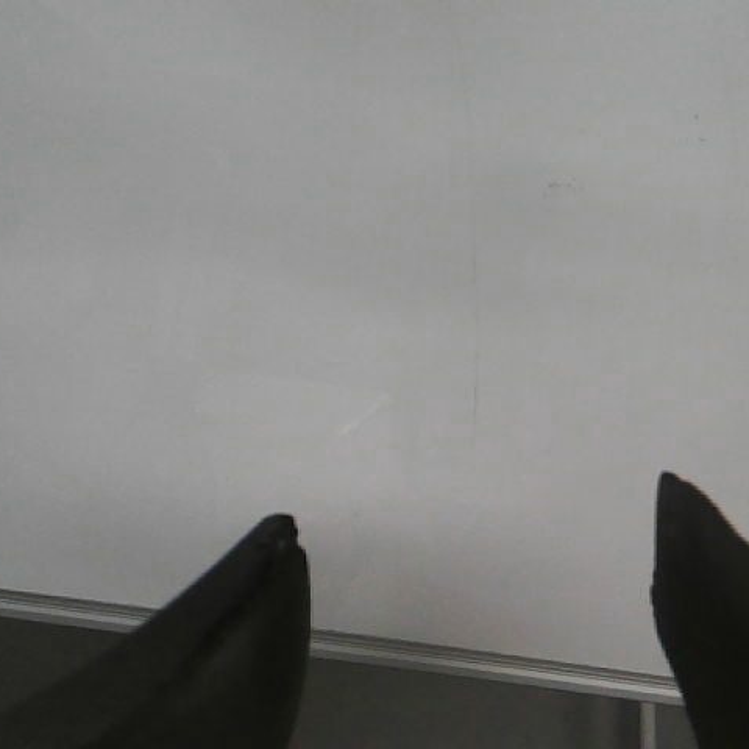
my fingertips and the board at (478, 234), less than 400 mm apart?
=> yep
